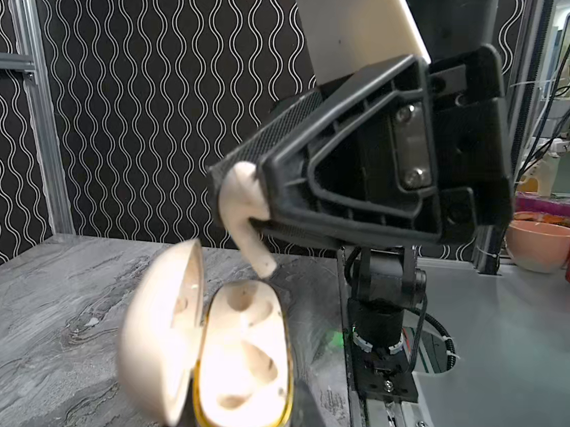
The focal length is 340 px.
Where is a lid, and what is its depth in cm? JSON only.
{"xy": [160, 339], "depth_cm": 7.0}
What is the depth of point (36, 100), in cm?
83.5
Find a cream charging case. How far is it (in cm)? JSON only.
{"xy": [238, 401], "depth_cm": 7.4}
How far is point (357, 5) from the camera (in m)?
0.14
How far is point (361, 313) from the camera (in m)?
0.46
